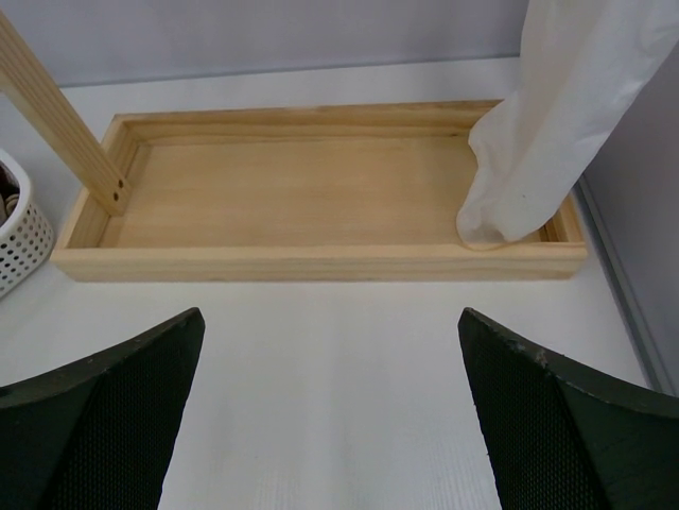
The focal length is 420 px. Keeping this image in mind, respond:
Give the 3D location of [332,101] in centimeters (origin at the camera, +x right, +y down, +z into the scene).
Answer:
(-1.1, -23.9, 63.1)

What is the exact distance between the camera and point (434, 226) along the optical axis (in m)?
0.49

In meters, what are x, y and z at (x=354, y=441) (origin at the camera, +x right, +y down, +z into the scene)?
(0.014, 0.168, 0.380)

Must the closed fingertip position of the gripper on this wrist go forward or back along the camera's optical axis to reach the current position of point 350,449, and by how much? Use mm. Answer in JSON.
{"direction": "forward", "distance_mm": 228}

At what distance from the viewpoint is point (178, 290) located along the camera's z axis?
0.48m

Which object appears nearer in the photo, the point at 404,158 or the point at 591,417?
the point at 591,417

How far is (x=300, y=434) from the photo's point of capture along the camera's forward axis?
1.268ft

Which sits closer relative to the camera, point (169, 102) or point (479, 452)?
point (479, 452)

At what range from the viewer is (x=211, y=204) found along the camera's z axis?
1.757ft

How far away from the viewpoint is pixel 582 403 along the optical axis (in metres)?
0.07

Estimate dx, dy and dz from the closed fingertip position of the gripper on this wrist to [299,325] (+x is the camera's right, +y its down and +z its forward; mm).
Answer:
(-39, 51, 295)

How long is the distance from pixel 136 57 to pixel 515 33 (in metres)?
0.62

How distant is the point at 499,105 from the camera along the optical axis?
0.52m

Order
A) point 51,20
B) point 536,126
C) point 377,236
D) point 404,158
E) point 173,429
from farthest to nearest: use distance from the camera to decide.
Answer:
point 51,20 > point 404,158 > point 377,236 > point 536,126 > point 173,429

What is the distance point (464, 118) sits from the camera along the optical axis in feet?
1.77

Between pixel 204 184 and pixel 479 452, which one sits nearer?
pixel 479 452

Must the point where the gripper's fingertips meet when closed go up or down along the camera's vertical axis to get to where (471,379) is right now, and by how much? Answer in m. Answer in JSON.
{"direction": "down", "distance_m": 0.020}

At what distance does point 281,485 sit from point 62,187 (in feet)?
1.63

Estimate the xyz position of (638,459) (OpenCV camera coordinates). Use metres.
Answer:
(0.045, 0.030, 0.062)

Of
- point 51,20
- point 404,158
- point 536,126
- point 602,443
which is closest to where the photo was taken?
point 602,443

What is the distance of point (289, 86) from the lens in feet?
2.16

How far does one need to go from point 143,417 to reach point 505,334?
0.326ft

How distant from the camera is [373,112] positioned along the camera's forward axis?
540 mm

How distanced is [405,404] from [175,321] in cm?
31.1

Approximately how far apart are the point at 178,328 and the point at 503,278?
39.6 cm

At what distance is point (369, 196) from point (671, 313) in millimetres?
342

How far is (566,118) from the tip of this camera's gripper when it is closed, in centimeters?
23.1
